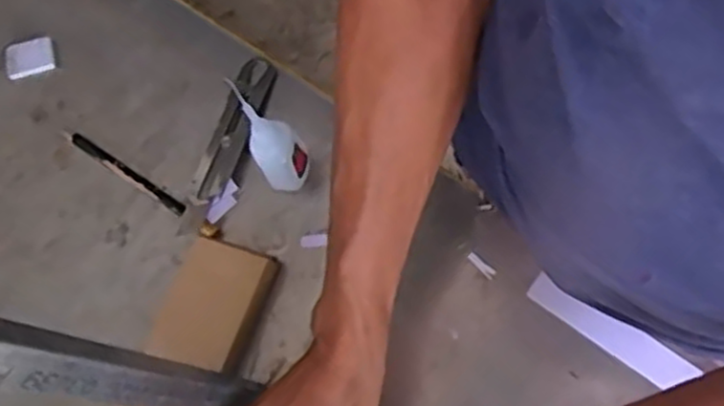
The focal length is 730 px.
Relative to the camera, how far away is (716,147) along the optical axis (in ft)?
0.886

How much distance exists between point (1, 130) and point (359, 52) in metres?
0.386

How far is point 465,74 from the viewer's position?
0.402 m

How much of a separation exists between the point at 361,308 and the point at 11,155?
0.365 meters

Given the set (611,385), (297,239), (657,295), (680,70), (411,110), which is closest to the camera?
(680,70)

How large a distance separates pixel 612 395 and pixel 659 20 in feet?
1.040

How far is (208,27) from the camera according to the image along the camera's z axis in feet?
2.079

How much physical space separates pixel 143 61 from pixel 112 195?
11.7 cm

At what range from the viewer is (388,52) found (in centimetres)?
38.1

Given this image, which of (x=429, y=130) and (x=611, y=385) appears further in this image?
(x=611, y=385)

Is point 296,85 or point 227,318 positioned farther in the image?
point 296,85

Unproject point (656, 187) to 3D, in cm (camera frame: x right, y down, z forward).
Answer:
(12.7, -0.7, 30.3)

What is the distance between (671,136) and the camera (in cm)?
29.0

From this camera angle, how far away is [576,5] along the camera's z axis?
300 mm

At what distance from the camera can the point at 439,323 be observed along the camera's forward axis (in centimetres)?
53.0

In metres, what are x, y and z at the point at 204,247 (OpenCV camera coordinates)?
(-0.113, 0.033, 0.557)

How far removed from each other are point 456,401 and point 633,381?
12.5 centimetres

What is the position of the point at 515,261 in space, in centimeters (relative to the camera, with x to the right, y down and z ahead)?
(11.4, 4.3, 53.2)

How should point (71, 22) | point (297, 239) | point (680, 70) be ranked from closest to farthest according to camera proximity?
point (680, 70) → point (297, 239) → point (71, 22)

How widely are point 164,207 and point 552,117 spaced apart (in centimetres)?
35.5

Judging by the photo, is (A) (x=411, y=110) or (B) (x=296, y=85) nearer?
(A) (x=411, y=110)

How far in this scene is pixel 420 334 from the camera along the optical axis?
53.0 cm

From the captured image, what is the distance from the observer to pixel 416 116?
397mm
